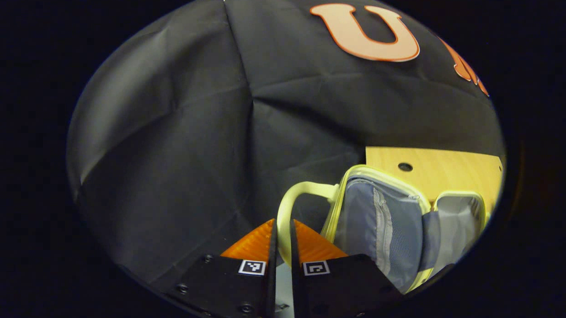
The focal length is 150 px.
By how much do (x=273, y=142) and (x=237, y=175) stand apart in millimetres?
205

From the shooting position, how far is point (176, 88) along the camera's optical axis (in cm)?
35.7

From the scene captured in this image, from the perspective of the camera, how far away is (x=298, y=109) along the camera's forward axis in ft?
1.50

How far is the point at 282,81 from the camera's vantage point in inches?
15.53

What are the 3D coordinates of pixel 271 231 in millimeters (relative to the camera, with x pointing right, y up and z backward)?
(-10, -72, -113)

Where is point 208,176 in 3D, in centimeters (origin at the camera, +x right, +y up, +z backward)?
(-28.3, -7.5, -50.0)

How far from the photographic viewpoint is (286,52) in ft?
1.01

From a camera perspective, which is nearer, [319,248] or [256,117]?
[319,248]

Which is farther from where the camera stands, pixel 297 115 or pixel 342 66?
pixel 297 115

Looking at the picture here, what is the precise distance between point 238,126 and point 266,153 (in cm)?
14.8

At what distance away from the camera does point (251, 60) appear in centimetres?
34.7

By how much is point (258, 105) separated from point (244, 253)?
47.4 centimetres

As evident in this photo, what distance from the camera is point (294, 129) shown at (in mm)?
484

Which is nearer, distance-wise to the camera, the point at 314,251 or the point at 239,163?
the point at 314,251

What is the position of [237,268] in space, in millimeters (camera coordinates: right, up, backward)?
(-24, -66, -54)

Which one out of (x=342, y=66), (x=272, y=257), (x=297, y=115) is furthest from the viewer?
(x=297, y=115)

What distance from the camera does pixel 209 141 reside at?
48.4 cm

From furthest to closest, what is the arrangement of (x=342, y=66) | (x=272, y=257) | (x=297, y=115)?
1. (x=297, y=115)
2. (x=342, y=66)
3. (x=272, y=257)

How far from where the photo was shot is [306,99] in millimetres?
432

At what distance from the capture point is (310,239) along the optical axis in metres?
0.10

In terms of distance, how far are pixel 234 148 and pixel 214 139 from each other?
8.5 cm

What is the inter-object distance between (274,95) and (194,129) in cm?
31.3

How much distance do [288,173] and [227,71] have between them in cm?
46.6
